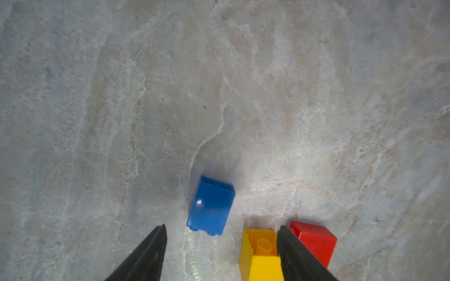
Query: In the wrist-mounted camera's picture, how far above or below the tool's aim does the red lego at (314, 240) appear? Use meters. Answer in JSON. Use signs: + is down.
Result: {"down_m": 0.051}
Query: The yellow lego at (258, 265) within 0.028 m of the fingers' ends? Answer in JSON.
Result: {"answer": false}
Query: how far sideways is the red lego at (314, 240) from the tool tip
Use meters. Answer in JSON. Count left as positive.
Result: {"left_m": -0.086}
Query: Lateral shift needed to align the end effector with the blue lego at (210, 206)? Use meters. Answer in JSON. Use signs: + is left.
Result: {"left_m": 0.008}
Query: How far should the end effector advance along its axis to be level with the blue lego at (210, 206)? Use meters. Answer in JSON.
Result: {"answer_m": 0.034}
